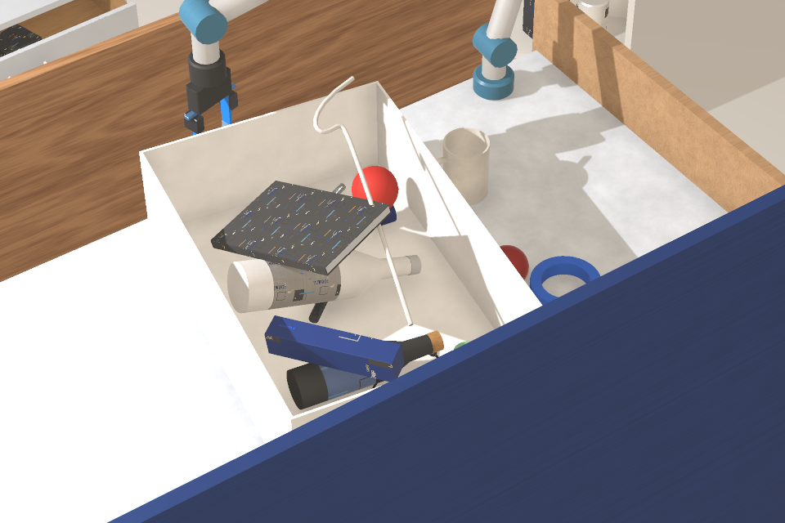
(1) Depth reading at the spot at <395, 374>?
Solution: 2.73 meters
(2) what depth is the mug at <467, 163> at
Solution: 3.05 meters
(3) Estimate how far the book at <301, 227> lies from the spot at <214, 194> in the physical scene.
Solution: 0.27 meters
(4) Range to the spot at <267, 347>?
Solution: 2.78 meters
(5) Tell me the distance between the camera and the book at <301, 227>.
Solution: 2.85 meters
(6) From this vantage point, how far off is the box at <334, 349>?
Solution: 2.73 meters
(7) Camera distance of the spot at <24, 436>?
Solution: 2.76 meters
